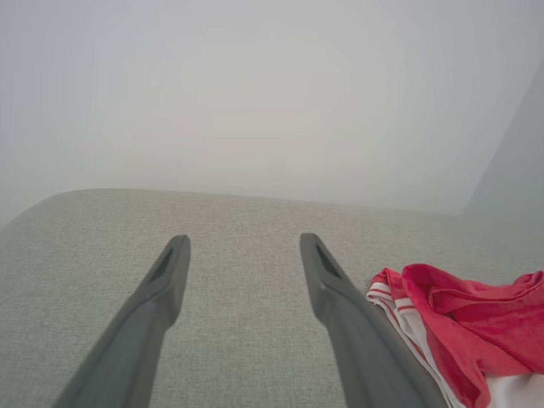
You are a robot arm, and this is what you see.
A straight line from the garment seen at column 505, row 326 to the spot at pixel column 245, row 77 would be 21.7 inches long.
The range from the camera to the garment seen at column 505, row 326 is 9.4 inches.
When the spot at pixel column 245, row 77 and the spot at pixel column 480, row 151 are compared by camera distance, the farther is the spot at pixel column 480, row 151.
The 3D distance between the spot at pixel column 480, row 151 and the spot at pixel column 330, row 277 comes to 33.8 inches.
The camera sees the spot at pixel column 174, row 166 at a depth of 25.3 inches.
